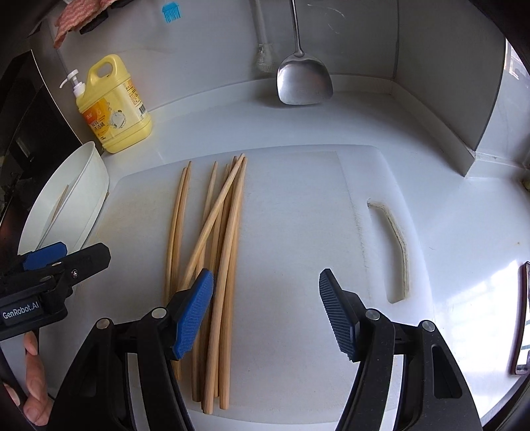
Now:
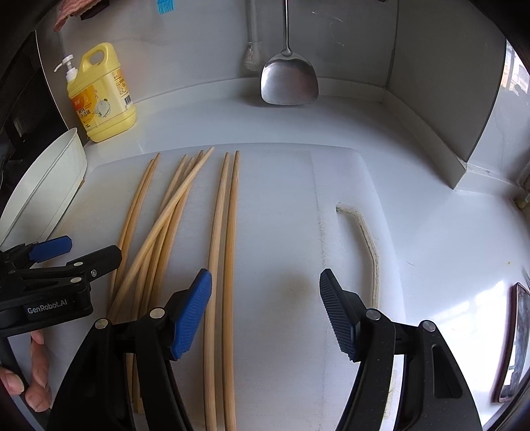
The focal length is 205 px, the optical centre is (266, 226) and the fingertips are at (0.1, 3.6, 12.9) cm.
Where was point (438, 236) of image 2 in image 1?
[454, 222]
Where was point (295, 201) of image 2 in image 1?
[331, 200]
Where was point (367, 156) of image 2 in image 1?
[385, 151]
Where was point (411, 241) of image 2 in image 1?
[432, 228]
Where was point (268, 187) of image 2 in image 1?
[304, 188]
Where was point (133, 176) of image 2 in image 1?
[165, 185]
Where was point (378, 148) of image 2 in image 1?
[394, 142]
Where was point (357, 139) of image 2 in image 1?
[375, 135]
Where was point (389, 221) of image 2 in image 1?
[411, 211]
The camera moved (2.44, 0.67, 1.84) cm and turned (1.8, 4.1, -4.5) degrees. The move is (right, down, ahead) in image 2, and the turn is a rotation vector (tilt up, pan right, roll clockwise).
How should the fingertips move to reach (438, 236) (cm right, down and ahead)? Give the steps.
Match in image 1: (454, 222)
Lens distortion: too large to triangulate
Estimated depth ≈ 15.3 cm
Right of the camera ≈ 17.5 cm
Down from the camera ≈ 1.1 cm
Offset = (right, down, depth) − fingertips = (17.5, 1.1, 15.3) − (0.1, 3.6, 12.9) = (17.4, -2.5, 2.4) cm
Between the fingers? no
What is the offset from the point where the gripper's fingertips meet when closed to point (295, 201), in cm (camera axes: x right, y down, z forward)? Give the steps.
Match in image 1: (331, 200)
Lens distortion: too large to triangulate
Estimated depth ≈ 16.8 cm
Right of the camera = (x − centre x) × depth / focal length = (295 − 266) × 16.8 / 205 = 2.4 cm
Down from the camera = (y − centre y) × depth / focal length = (201 − 226) × 16.8 / 205 = -2.0 cm
Offset = (right, down, depth) − fingertips = (2.4, -2.0, 16.8) − (0.1, 3.6, 12.9) = (2.3, -5.6, 3.9) cm
Between the fingers? no
